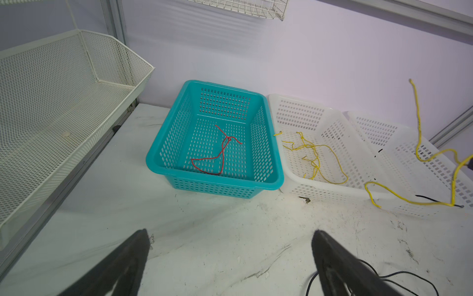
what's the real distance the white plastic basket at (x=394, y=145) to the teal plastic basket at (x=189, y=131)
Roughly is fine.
Roughly 76 centimetres
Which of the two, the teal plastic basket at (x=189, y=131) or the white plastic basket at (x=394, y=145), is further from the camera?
The white plastic basket
